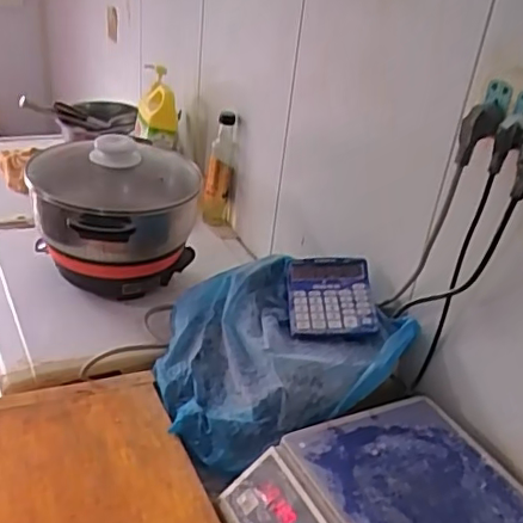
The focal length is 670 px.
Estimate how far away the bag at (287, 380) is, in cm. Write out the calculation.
Edges: (189, 451), (415, 320)
Real span ≈ 36.9 cm
Span in the image = √((415 − 189)² + (451 − 320)²) = 261 px
Distance from the camera = focal length × real span ÷ span in the image = 670 × 36.9 ÷ 261 = 94.7 cm
